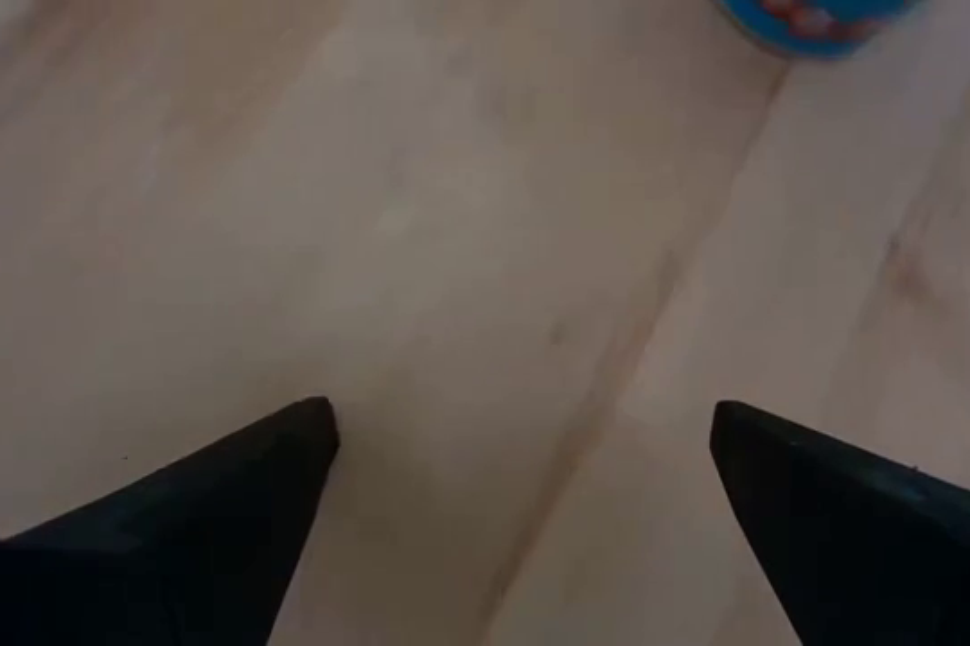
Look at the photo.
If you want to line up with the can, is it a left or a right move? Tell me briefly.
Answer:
Right, judging by the image.
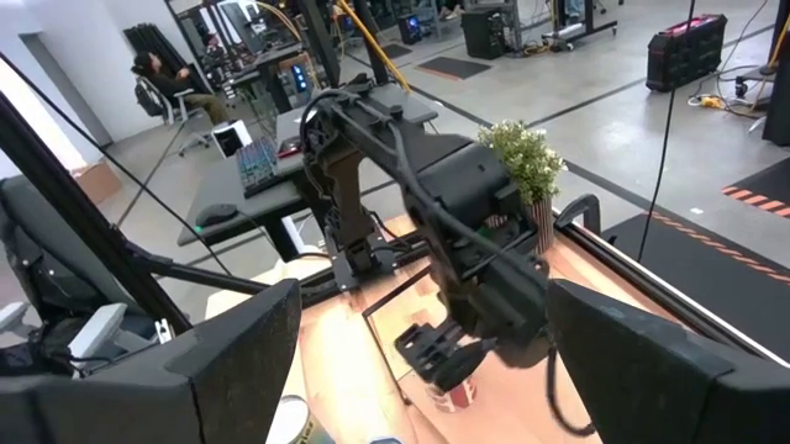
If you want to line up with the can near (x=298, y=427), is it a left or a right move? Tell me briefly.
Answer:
Left, judging by the image.
